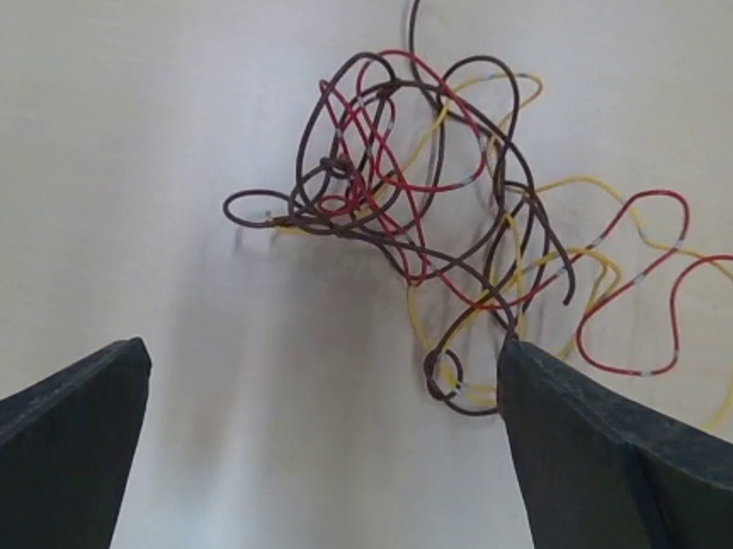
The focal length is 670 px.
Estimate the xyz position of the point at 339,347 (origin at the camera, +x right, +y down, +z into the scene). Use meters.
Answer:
(-0.010, 0.026, 0.235)

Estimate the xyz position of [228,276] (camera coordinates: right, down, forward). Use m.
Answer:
(-0.049, 0.001, 0.235)

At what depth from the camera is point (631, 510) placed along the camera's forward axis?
8.3 cm

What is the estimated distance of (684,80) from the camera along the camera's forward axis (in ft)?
0.859

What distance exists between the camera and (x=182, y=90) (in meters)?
0.242

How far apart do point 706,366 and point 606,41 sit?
12.9 centimetres

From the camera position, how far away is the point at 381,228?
0.241 m

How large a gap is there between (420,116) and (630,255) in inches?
3.69

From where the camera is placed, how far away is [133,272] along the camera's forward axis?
0.232m

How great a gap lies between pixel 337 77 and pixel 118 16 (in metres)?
0.084

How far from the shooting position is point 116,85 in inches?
9.43

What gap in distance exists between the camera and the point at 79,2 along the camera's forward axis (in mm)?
242

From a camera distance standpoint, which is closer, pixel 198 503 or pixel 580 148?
pixel 198 503

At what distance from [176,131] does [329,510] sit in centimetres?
14.5

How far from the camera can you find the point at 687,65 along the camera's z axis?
26.3 cm

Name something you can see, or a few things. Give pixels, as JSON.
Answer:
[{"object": "tangled cables", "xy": [429, 221]}]
